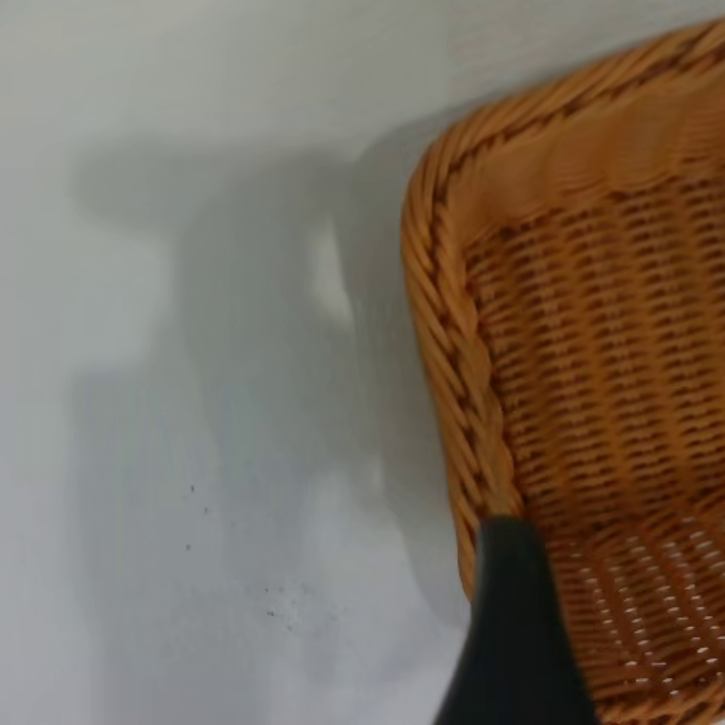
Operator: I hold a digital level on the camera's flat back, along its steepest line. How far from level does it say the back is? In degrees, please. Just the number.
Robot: 11
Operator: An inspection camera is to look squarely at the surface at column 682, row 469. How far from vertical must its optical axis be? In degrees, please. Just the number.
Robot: 5
